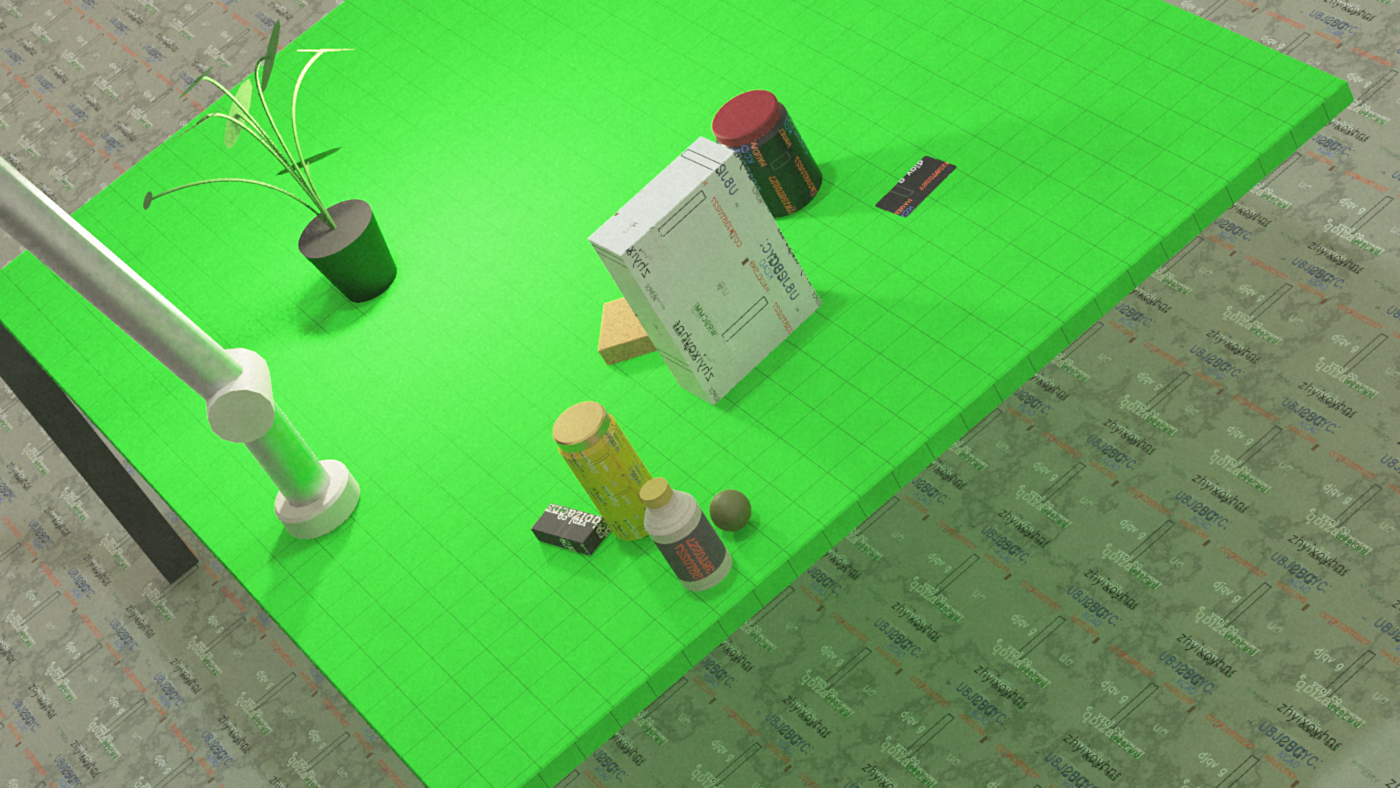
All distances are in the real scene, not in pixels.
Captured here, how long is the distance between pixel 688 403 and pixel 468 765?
48.6cm

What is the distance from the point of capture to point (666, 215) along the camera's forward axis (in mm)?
3145

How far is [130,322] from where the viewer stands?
3.214m

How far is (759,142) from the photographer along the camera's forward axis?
3376 millimetres

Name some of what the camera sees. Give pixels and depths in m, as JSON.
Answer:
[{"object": "jar", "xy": [604, 466], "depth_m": 3.088}, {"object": "bottle", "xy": [684, 536], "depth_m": 3.015}]

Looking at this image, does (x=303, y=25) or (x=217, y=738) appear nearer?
(x=217, y=738)

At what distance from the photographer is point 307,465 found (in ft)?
11.072

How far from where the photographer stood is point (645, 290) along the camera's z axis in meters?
3.160

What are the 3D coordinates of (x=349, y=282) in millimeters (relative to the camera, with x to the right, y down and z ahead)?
(-417, -133, 3671)

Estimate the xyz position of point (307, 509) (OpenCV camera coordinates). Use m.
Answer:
(-0.432, 0.127, 3.390)

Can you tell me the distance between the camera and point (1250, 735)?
11.336 ft

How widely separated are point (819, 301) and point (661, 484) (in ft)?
1.259

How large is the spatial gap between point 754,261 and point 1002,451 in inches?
33.01

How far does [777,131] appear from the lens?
3.380 meters

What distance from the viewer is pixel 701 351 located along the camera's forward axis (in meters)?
3.228

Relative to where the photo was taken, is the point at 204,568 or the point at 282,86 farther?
the point at 204,568

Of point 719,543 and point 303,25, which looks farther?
point 303,25

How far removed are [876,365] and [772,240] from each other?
0.175 meters
